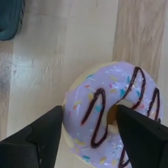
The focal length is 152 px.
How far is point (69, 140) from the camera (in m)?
0.104
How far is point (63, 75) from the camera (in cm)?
13.5
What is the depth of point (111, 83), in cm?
10.1
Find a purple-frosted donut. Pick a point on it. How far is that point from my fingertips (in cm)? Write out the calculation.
Where the fingertips would meet: pixel (91, 112), depth ≈ 11.0 cm
Purple-frosted donut: pixel (90, 93), depth ≈ 10.0 cm
Forward = object depth − fingertip depth = 10.0 − 11.0 = -1.0 cm
Right of the fingertips ≈ -0.1 cm
Down from the fingertips ≈ -1.4 cm
Total distance = √(forward² + right² + down²) = √((-1.0)² + (-0.1)² + (-1.4)²) = 1.7 cm
